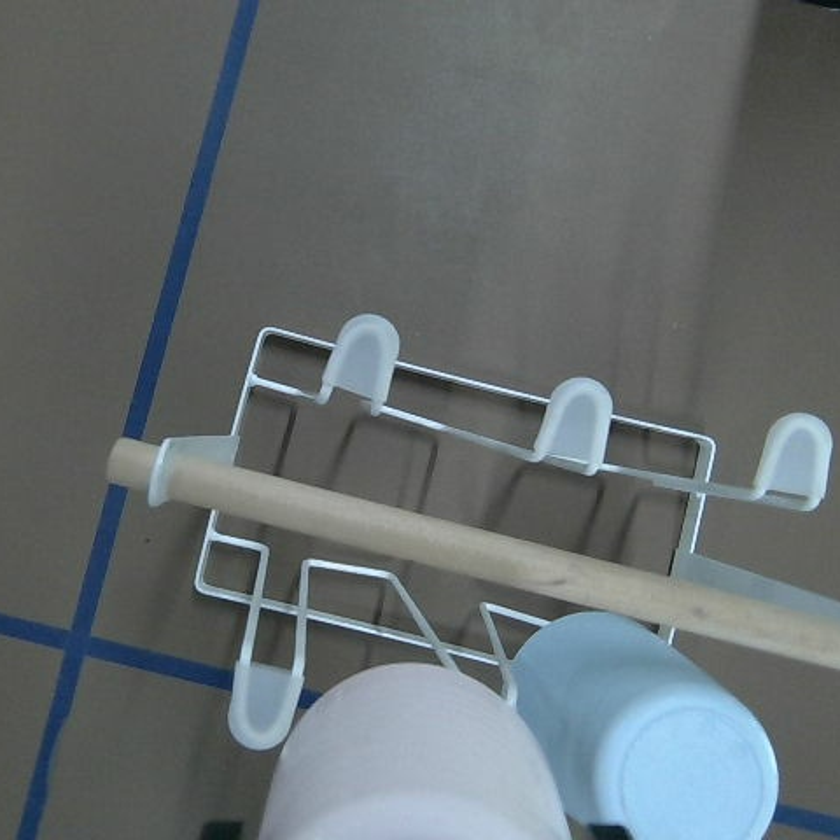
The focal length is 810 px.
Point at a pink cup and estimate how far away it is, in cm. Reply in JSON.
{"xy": [413, 772], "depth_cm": 14.4}
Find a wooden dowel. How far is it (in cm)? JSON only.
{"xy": [483, 553], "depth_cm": 22.7}
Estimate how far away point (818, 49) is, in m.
0.410
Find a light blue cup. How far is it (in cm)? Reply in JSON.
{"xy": [650, 737], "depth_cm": 23.9}
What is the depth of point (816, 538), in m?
0.401
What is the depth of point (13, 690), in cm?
39.7
